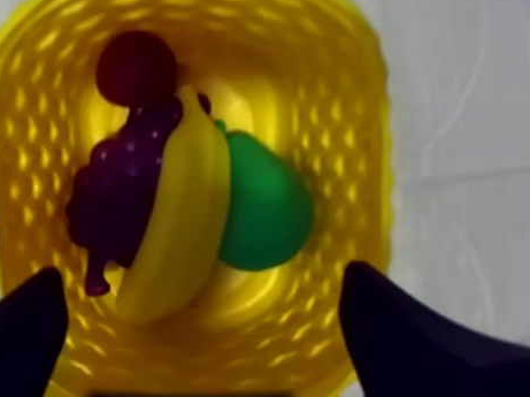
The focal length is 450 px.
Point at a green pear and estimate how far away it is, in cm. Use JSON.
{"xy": [270, 212], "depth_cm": 23.9}
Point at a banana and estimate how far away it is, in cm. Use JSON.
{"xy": [178, 212], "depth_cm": 21.0}
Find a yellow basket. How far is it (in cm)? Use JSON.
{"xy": [6, 137], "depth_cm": 18.8}
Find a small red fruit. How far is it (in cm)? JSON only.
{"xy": [136, 67], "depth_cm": 23.1}
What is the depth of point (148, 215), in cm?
23.0
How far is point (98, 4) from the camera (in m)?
0.194
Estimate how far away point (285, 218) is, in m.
0.242
